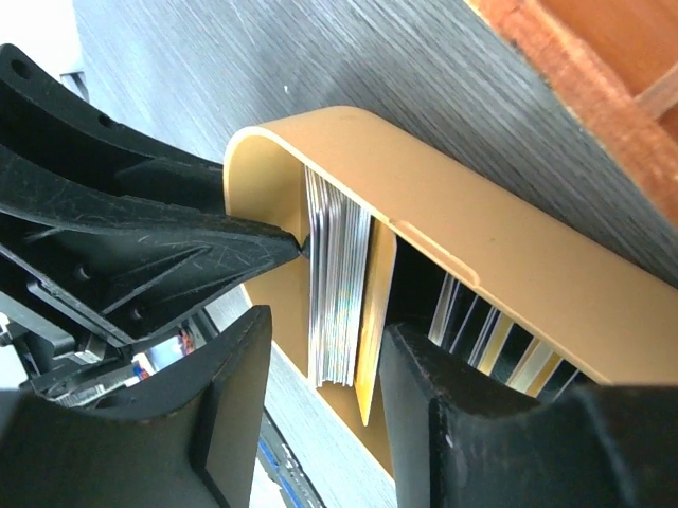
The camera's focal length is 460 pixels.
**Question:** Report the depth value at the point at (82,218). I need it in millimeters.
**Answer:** Approx. 145 millimeters

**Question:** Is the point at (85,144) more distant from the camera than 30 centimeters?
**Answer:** No

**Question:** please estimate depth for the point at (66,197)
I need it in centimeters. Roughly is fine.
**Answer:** Approx. 15 centimeters

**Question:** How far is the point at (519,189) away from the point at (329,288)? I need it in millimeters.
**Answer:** Approx. 66 millimeters

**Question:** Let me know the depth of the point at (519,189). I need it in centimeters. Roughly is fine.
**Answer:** Approx. 12 centimeters

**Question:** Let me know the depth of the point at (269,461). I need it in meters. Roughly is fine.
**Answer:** Approx. 0.45 meters

